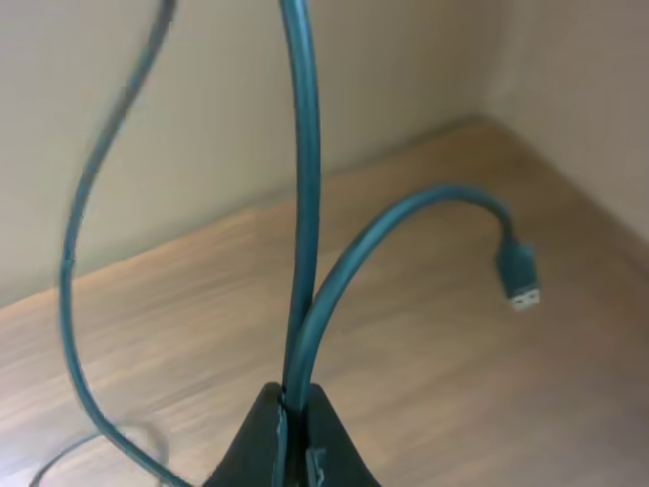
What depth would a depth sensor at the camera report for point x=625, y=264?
about 22.3 inches
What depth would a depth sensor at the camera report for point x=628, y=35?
about 20.3 inches
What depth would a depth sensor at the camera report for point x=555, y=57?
about 23.8 inches
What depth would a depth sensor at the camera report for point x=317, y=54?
about 20.7 inches
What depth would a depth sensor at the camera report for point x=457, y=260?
about 22.9 inches
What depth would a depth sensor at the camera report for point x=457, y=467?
about 17.3 inches
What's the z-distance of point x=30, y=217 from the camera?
about 19.8 inches
